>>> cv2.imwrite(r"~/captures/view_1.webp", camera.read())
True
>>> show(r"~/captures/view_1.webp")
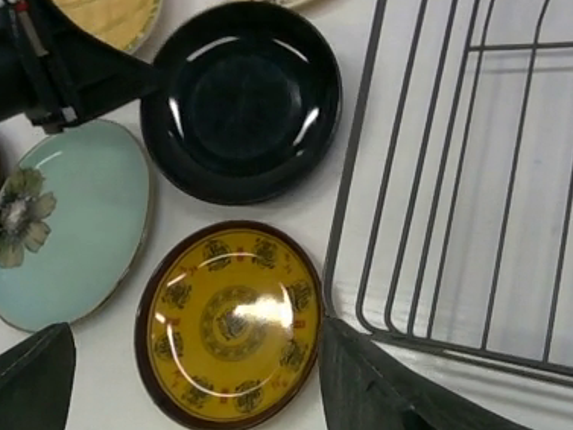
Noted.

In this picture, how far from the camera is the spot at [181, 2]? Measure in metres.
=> approximately 0.576 m
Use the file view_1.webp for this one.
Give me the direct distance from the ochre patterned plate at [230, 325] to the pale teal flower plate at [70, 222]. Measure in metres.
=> approximately 0.199 m
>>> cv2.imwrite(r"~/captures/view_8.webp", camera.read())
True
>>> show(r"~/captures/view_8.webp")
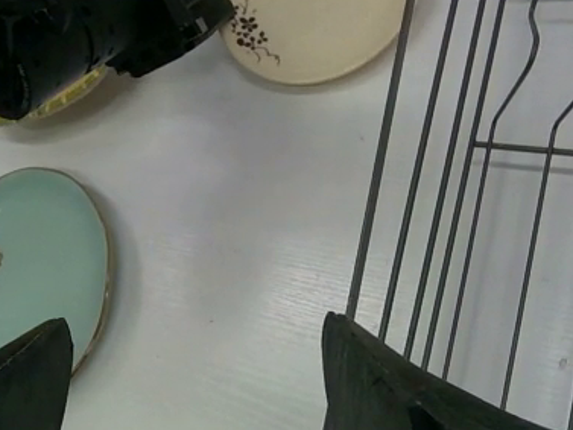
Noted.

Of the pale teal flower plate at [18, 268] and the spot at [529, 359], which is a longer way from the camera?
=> the pale teal flower plate at [18, 268]
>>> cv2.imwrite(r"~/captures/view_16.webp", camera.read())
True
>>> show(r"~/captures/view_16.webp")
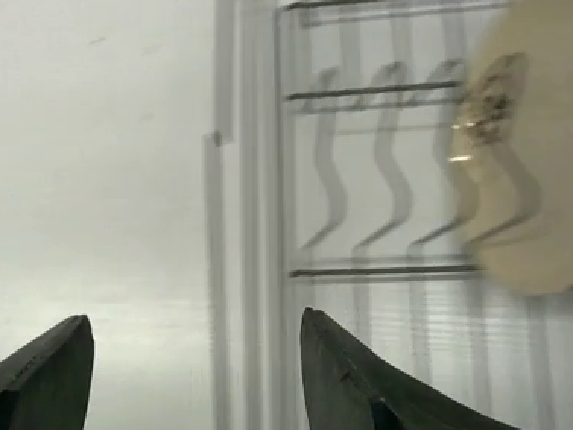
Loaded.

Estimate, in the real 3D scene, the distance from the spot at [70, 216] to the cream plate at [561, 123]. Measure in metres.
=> approximately 0.285 m
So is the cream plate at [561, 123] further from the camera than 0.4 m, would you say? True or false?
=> false
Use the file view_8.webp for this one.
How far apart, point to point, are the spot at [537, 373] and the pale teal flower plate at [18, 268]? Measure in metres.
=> approximately 0.379 m
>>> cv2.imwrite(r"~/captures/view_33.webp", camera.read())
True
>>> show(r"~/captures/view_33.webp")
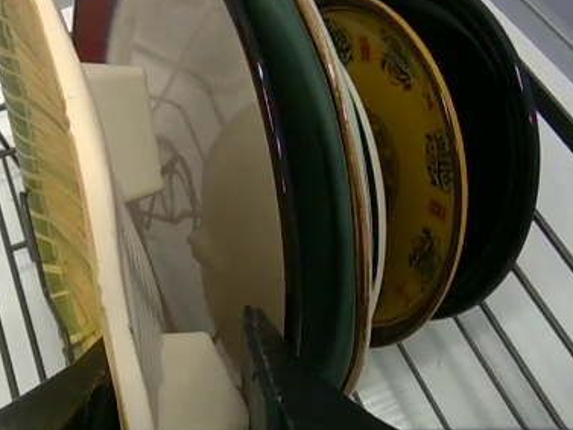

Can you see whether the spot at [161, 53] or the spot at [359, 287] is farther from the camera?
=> the spot at [161, 53]
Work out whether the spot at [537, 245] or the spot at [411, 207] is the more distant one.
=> the spot at [537, 245]
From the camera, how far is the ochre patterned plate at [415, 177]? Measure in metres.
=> approximately 0.231 m
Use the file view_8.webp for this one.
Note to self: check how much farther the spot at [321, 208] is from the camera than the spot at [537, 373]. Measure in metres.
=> approximately 0.070 m
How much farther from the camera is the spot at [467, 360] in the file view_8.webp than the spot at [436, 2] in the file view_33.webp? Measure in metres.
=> 0.096 m
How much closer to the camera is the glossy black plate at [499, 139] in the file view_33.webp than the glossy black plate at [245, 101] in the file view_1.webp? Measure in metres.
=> 0.229 m
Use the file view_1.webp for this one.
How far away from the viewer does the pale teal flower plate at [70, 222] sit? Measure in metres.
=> approximately 0.528 m
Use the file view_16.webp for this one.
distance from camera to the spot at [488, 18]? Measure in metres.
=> approximately 0.407 m
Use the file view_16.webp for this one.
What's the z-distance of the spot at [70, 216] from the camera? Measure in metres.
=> approximately 0.384 m
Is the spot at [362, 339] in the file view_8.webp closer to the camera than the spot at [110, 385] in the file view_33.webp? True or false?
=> false
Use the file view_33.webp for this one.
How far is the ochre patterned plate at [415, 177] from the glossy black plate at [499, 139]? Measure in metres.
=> approximately 0.031 m
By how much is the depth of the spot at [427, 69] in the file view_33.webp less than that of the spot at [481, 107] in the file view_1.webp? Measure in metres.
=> 0.191 m
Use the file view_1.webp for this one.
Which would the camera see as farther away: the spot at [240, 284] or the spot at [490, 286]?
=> the spot at [240, 284]
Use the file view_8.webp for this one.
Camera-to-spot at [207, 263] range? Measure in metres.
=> approximately 0.416 m
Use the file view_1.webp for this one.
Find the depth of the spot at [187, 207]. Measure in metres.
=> approximately 0.484 m
